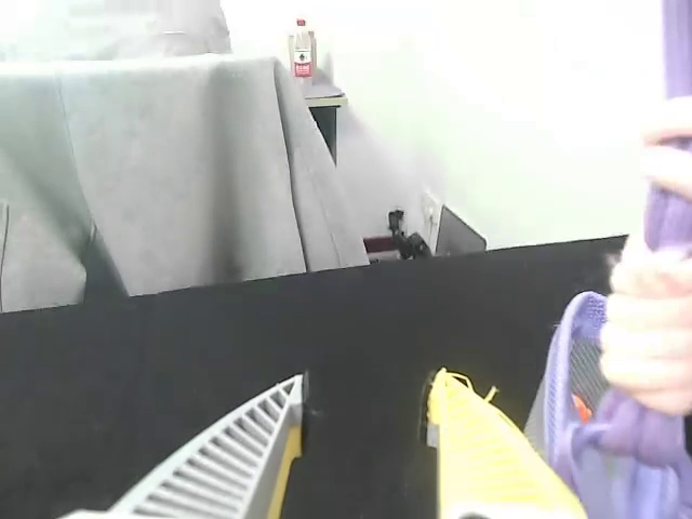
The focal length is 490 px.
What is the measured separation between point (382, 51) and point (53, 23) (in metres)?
1.250

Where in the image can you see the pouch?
(589, 433)

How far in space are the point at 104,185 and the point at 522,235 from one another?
1014 mm

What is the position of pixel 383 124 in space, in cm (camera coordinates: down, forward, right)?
(-51.7, 194.7, 19.6)

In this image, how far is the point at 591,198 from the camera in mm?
1011

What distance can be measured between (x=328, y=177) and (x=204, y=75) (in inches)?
8.44

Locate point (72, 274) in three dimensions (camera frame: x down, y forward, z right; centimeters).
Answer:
(2.5, 67.1, -35.5)

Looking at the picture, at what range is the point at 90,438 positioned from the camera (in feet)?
1.245

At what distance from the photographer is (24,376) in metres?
0.433

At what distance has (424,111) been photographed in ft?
6.163

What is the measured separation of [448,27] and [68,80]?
52.97 inches

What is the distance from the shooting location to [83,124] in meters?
0.616

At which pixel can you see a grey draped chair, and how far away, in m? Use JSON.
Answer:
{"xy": [162, 162], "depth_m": 0.639}

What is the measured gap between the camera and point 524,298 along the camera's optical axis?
52.5cm

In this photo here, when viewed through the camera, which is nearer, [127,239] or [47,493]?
[47,493]

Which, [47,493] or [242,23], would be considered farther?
[242,23]

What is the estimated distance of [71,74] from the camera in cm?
59.9

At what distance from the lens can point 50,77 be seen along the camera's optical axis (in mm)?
598

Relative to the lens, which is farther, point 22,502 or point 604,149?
point 604,149
